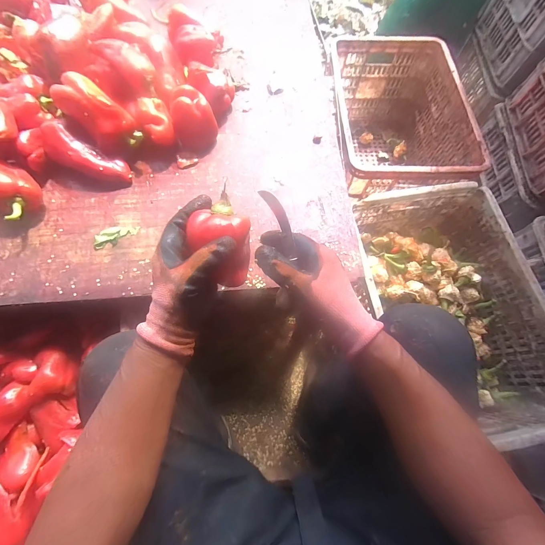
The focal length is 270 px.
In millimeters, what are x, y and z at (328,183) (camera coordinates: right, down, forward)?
(115, -181, 557)

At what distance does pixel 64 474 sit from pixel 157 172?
0.493 m

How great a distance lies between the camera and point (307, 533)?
31.9cm

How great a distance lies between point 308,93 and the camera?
64.2 centimetres

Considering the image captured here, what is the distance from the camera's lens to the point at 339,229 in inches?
20.48

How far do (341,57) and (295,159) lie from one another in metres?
0.586

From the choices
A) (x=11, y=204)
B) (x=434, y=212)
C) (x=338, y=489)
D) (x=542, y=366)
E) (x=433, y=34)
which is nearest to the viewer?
(x=338, y=489)

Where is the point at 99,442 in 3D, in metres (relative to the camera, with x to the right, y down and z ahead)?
(-0.160, 0.158, 0.254)

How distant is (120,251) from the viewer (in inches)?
19.23

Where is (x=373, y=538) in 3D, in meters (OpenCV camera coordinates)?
(0.117, 0.309, 0.319)

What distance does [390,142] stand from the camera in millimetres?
1027

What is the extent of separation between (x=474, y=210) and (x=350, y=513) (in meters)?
0.692

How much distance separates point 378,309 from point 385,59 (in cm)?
88.0

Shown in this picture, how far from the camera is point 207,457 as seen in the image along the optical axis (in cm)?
34.6

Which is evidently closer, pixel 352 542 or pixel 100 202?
pixel 352 542

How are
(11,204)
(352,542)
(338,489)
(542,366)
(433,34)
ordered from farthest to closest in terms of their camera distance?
(433,34) → (542,366) → (11,204) → (338,489) → (352,542)

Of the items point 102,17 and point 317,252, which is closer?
point 317,252

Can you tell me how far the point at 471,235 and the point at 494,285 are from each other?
137mm

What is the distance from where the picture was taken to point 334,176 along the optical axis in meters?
0.563

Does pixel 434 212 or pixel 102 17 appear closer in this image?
pixel 102 17

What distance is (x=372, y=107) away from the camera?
1.068 m

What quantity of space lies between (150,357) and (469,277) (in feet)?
2.328

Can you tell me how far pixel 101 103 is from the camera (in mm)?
463
